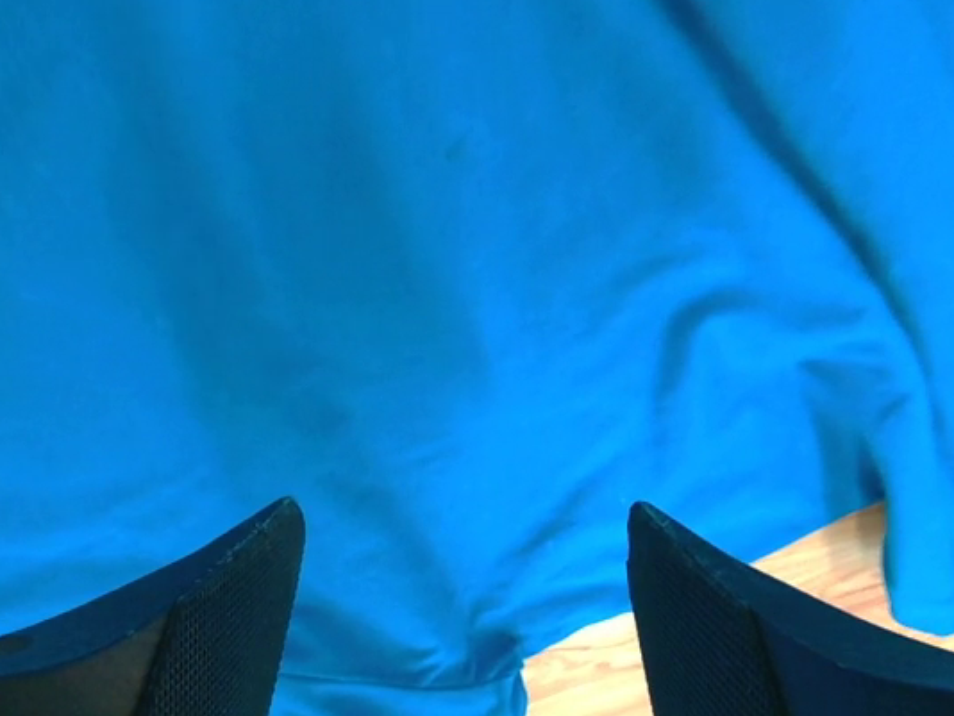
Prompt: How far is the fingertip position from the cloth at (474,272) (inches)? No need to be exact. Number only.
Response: 3

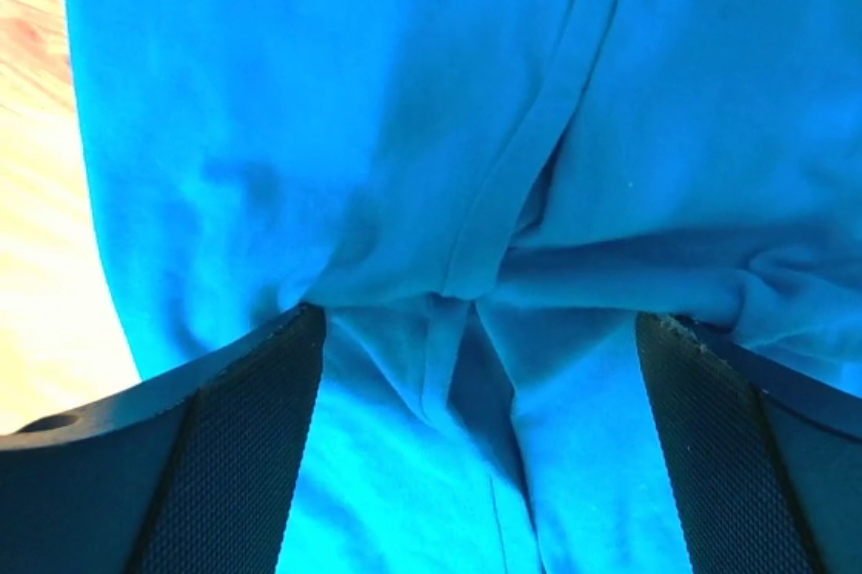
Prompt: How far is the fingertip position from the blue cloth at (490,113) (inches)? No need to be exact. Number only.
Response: 2

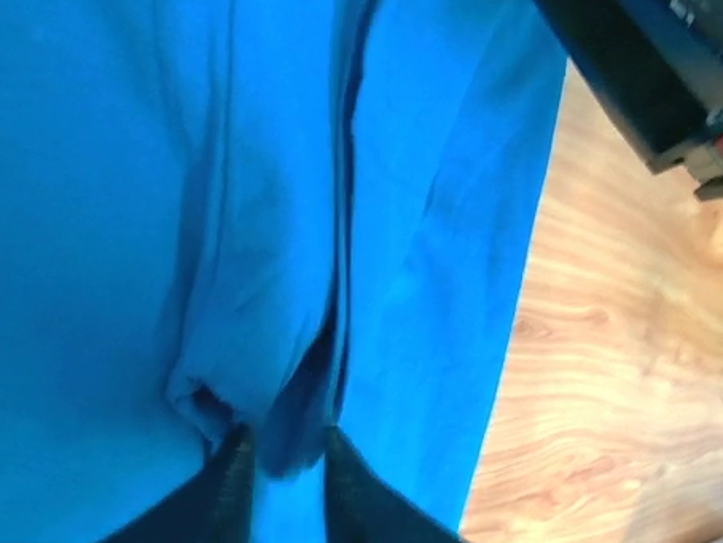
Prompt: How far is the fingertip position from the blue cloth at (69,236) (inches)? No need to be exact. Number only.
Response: 3

